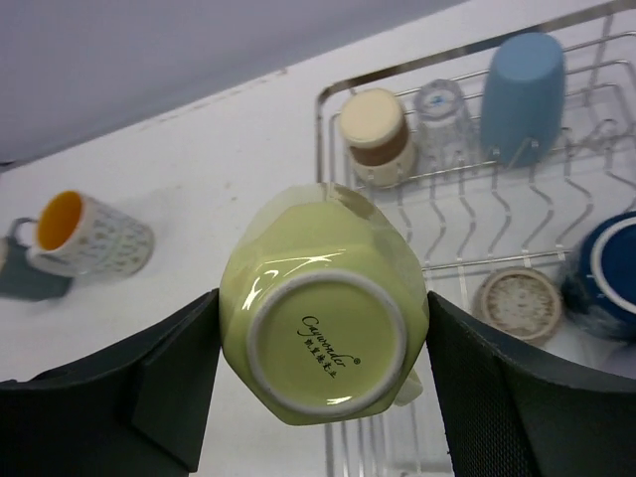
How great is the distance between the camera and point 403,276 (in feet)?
0.38

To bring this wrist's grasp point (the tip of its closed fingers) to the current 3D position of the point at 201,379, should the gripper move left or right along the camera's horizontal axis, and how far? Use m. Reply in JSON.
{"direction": "left", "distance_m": 0.036}

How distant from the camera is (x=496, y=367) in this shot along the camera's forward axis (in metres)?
0.08

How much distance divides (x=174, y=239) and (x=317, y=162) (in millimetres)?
240

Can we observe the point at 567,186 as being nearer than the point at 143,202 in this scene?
Yes

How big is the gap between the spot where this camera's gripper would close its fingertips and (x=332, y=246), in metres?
0.04

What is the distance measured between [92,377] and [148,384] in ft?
0.06

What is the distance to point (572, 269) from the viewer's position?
0.29 metres

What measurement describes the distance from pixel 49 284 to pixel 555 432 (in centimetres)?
68.6

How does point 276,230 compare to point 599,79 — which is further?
point 599,79

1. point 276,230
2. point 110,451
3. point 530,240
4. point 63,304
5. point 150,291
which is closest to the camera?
point 110,451

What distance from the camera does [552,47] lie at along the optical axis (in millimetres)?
310

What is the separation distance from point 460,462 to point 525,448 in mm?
41

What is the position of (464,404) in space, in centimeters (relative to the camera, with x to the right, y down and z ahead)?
(3.7, 4.2, 10.3)

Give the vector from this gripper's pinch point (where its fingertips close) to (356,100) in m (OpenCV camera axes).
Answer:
(0.032, -0.161, 0.239)

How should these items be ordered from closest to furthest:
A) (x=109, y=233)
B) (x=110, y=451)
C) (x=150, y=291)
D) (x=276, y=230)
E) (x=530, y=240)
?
(x=110, y=451) < (x=276, y=230) < (x=530, y=240) < (x=109, y=233) < (x=150, y=291)

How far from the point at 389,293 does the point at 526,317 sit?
0.26 meters

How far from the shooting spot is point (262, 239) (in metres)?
0.13

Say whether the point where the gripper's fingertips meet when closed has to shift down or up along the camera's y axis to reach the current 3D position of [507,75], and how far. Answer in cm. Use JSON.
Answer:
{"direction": "up", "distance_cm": 15.8}

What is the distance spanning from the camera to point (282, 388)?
115 millimetres

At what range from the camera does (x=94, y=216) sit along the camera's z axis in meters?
0.48

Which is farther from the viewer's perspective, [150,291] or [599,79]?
[150,291]

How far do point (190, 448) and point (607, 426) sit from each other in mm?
99

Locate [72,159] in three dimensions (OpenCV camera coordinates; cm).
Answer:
(-47.7, -16.0, 72.6)

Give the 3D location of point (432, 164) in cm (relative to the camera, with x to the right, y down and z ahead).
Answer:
(12.2, -9.2, 44.6)

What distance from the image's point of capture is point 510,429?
7.7 centimetres

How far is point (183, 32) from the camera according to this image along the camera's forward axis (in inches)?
22.03
